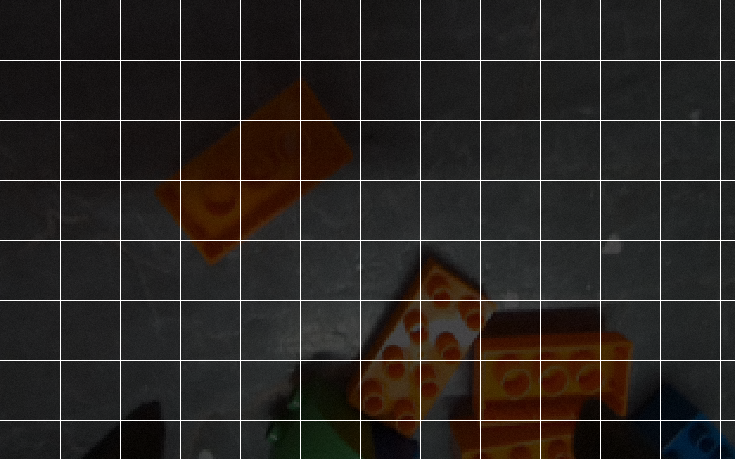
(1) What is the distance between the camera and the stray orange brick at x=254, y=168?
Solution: Roughly 6.0 inches.
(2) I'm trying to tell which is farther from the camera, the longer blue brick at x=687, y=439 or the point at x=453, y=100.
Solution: The longer blue brick at x=687, y=439.
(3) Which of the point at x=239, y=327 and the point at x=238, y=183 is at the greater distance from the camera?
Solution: The point at x=239, y=327.
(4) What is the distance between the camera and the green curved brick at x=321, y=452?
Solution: Roughly 6.5 inches.
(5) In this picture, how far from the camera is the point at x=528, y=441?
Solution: Roughly 7.3 inches.
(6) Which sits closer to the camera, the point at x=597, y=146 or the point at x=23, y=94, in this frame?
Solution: The point at x=23, y=94.
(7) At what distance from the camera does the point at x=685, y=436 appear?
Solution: Roughly 7.5 inches.
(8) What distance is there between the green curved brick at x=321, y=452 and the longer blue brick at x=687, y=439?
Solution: Roughly 6.0 inches.
